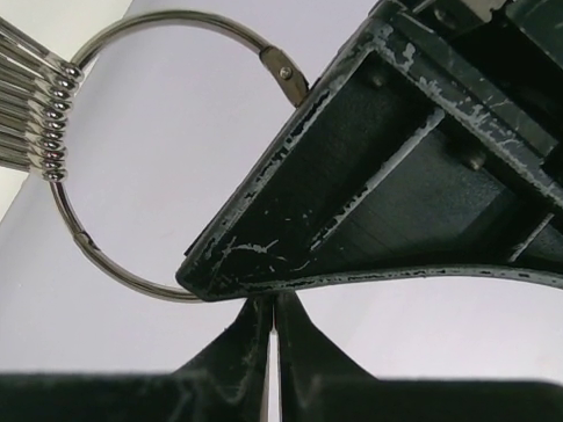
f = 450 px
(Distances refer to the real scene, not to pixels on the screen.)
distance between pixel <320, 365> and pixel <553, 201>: 6.5cm
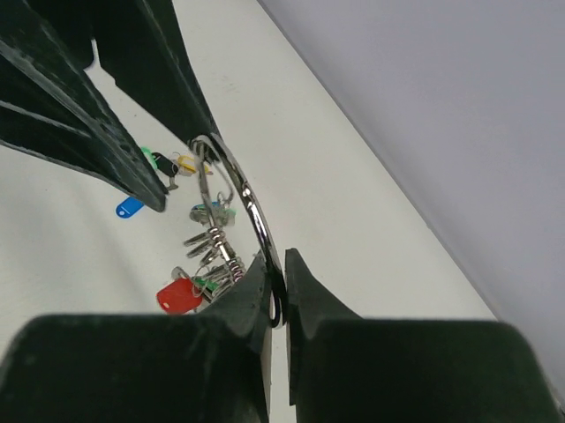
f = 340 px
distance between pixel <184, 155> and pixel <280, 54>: 38.7cm
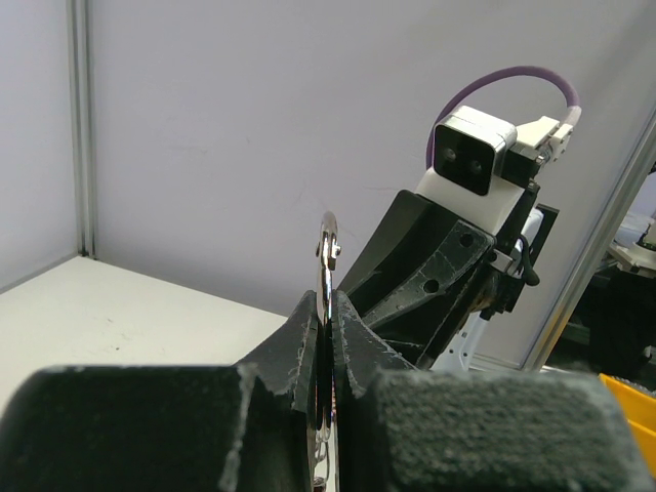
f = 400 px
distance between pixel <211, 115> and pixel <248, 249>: 27.4cm
